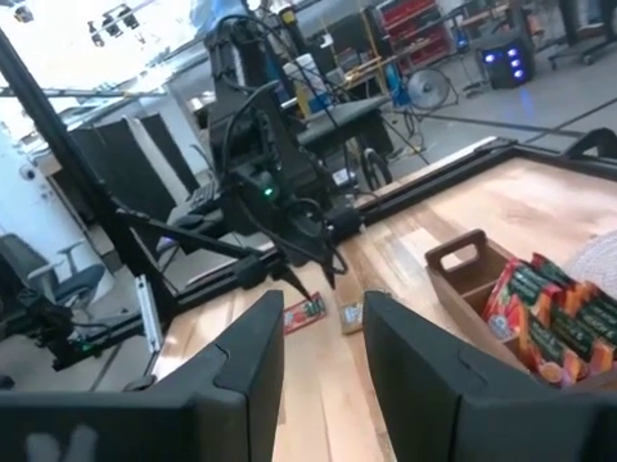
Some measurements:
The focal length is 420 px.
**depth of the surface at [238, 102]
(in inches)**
~20.7 in.

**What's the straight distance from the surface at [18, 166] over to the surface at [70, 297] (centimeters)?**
~139.4 cm.

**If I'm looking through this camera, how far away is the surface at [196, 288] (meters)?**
~0.856 m.

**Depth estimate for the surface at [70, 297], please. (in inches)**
~117.9 in.

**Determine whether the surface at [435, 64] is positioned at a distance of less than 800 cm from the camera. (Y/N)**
Y.

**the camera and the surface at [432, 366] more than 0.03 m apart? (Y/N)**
Y.

